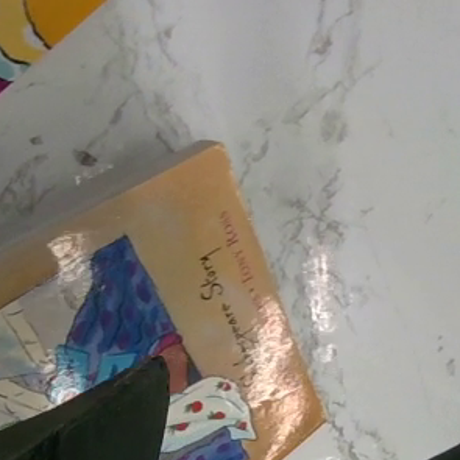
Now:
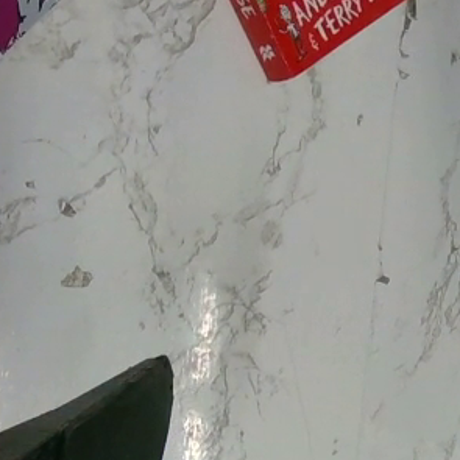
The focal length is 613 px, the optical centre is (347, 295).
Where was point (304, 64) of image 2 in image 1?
out of view
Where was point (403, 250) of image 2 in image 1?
out of view
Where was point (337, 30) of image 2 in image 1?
out of view
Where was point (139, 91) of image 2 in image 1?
out of view
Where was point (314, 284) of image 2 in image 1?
[393, 173]
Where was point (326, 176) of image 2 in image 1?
[391, 38]
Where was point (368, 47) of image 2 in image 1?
out of view
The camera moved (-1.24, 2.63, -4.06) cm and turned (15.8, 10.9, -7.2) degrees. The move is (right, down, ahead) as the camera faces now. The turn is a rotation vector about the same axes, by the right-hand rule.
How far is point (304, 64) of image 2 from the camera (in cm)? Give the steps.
In image 1: out of view, so can't triangulate
Depth: about 26.7 cm
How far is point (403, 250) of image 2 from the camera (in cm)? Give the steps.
In image 1: out of view, so can't triangulate
Depth: about 35.9 cm
